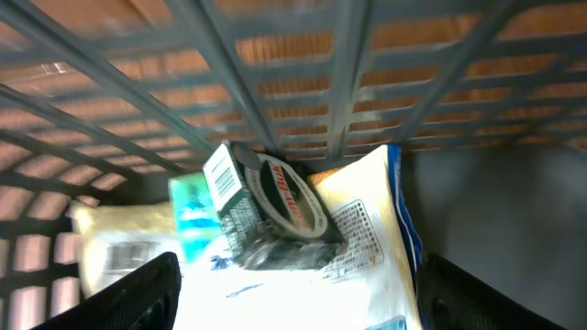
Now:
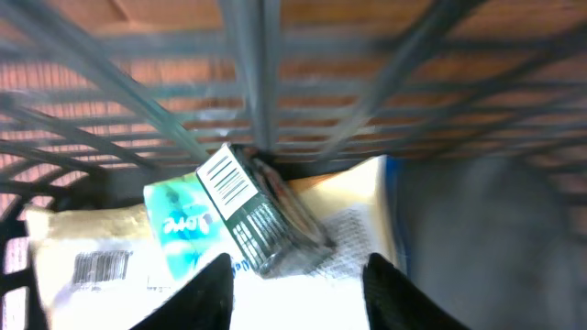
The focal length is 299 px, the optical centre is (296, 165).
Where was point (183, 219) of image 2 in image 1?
[198, 209]
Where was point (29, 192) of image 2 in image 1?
[76, 191]
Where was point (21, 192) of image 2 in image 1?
[70, 191]
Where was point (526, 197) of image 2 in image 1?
[567, 188]
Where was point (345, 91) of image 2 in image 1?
[314, 73]
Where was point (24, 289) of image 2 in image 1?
[74, 276]
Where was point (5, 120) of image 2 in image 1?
[43, 122]
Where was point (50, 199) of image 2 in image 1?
[94, 200]
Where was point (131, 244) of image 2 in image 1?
[157, 235]
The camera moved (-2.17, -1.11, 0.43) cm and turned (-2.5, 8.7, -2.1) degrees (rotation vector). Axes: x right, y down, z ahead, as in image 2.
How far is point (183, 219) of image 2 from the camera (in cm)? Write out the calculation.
In image 1: (198, 209)
Lens distortion: small
With the camera's turn undone = (198, 209) rotated by (2.5, -8.7, 2.1) degrees = (144, 193)
Disparity in x = 144 − 183 = -39 px
Pixels from centre = 144 − 296 = -152 px
Depth = (focal length × move right − pixels from centre × move ahead) / disparity = (299 × (-2.17) − (-152) × 0.43) / (-39) = (-648.83 − (-65.36)) / (-39) = -583.47 / (-39) = 15.0 cm
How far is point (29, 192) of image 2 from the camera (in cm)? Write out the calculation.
In image 1: (76, 191)
Lens distortion: small
With the camera's turn undone = (76, 191) rotated by (2.5, -8.7, 2.1) degrees = (-3, 171)
Disparity in x = -3 − 29 = -32 px
Pixels from centre = -3 − 296 = -299 px
Depth = (focal length × move right − pixels from centre × move ahead) / disparity = (299 × (-2.17) − (-299) × 0.43) / (-32) = (-648.83 − (-128.57)) / (-32) = -520.26 / (-32) = 16.3 cm
